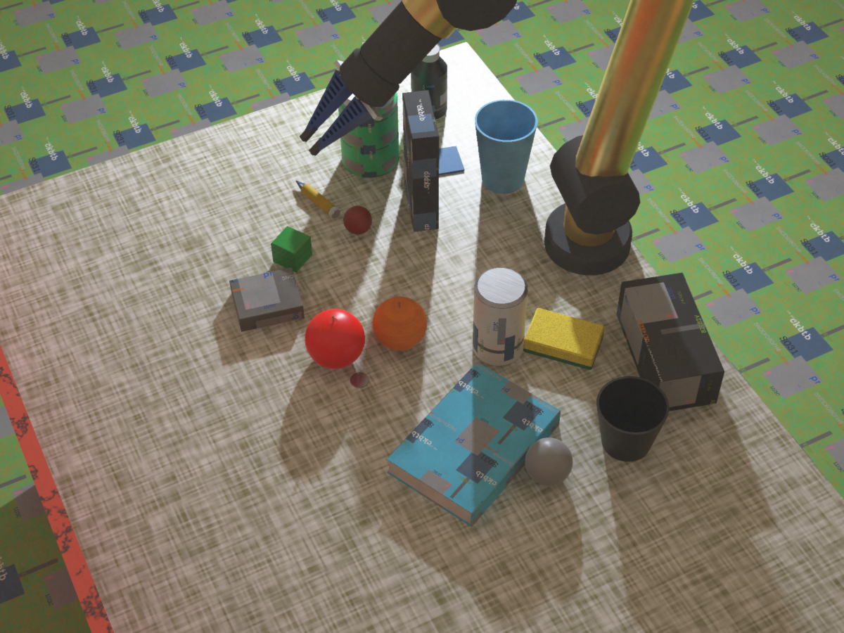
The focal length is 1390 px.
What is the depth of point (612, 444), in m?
1.663
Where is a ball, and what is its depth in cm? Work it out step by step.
Location: (548, 461)
Edge pixels: (548, 437), (548, 485)
Size in pixels = 485 − 437 = 48 px
Real size ≈ 5.6 cm
Depth = focal length × real size ÷ size in pixels = 1390 × 5.6 ÷ 48 = 162.2 cm
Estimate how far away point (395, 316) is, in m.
1.755
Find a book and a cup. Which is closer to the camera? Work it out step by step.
Book: at (472, 443), depth ≈ 166.9 cm
Cup: at (504, 155), depth ≈ 191.2 cm
Depths: 166.9 < 191.2
Closer: book
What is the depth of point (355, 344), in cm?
174.2
